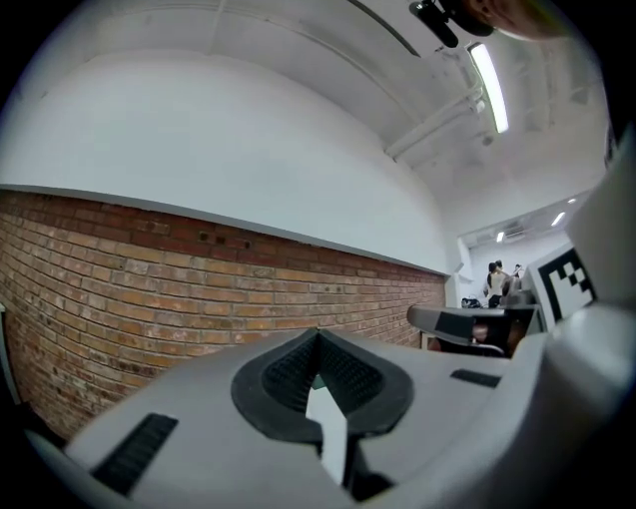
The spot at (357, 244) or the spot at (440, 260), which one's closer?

the spot at (357, 244)

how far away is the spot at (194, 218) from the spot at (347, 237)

roughly 0.738 m

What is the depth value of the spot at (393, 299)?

roughly 1.181 m

